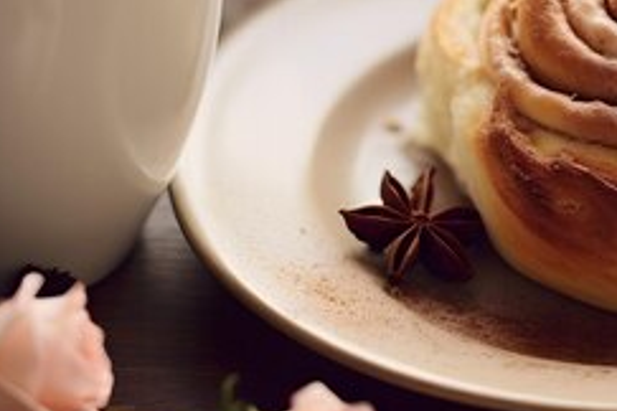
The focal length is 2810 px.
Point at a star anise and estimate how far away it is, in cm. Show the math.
Position in the image: (415, 229)
Edge pixels: (341, 211), (465, 249)
Size in pixels = √((465 - 341)² + (249 - 211)²) = 130 px
Actual size ≈ 2.5 cm
Distance = focal length · actual size / size in pixels = 2810 · 2.5 / 130 = 54.0 cm
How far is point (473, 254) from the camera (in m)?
0.54
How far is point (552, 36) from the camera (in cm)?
52.4
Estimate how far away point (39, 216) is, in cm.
51.1
